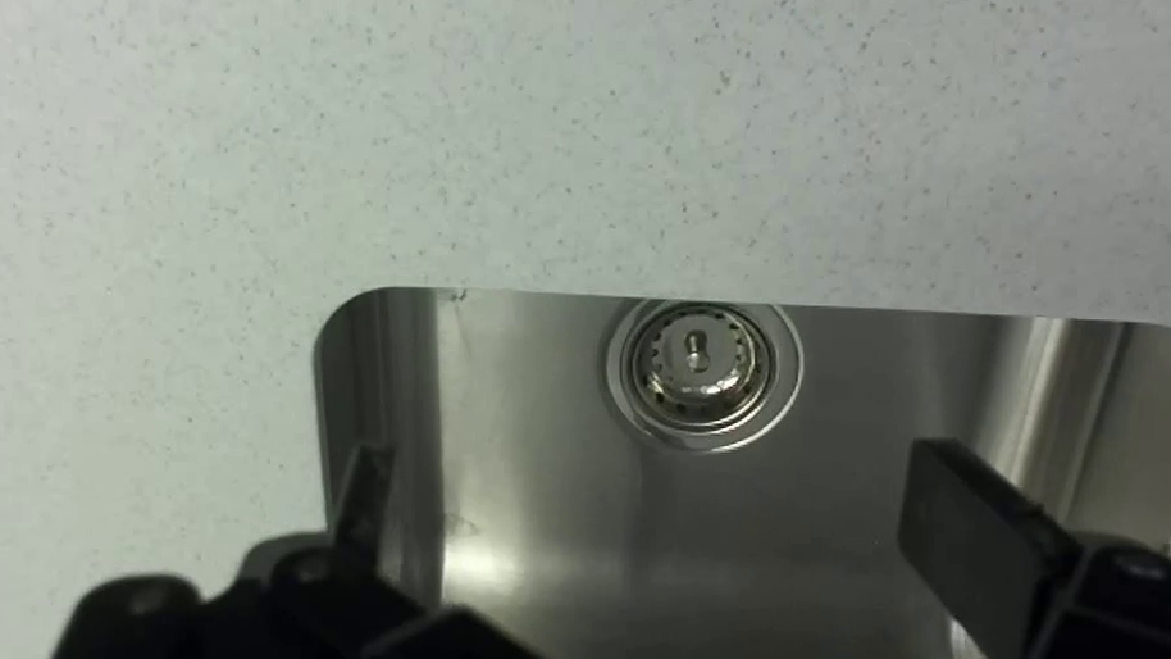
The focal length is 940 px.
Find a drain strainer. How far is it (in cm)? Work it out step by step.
Position in the image: (704, 357)
Opposite edges: (609, 376), (798, 376)
Size in the image = 798 − 609 = 189 px
True size ≈ 11.5 cm
Distance = focal length × true size ÷ size in the image = 940 × 11.5 ÷ 189 = 57.2 cm
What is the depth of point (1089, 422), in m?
0.526
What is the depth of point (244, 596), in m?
0.119
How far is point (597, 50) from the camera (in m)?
0.349
